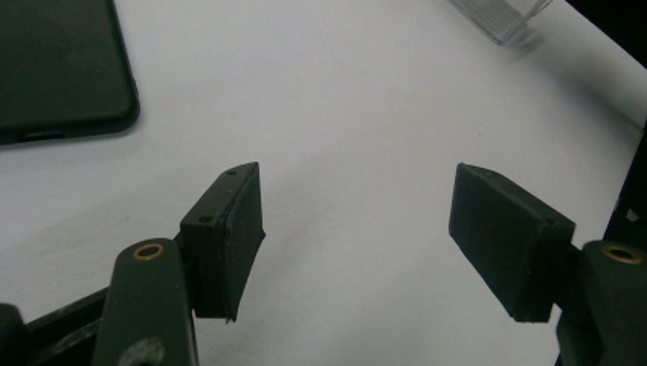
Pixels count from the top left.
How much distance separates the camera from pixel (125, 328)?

0.051 meters.

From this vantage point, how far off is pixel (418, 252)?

0.177 meters.

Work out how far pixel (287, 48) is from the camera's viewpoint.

0.215 meters.

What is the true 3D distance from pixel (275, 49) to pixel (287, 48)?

0.009 meters.

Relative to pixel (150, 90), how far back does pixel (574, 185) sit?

0.087 meters.

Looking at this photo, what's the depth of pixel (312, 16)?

0.239 meters.

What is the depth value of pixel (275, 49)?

0.211 meters.

